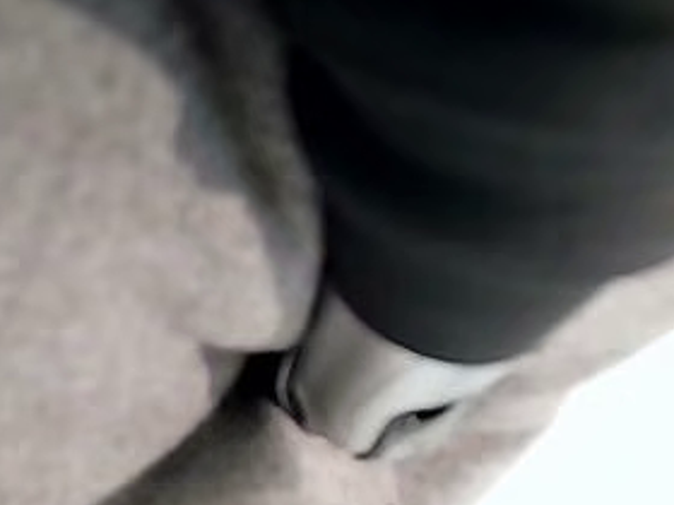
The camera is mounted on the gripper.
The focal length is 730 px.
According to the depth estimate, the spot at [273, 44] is 63 mm from the camera.
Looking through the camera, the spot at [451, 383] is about 76 mm away.
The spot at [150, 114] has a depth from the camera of 60 mm.
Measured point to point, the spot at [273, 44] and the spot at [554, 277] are 32 mm apart.
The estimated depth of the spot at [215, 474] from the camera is 79 mm.
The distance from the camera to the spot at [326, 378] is 78 mm.
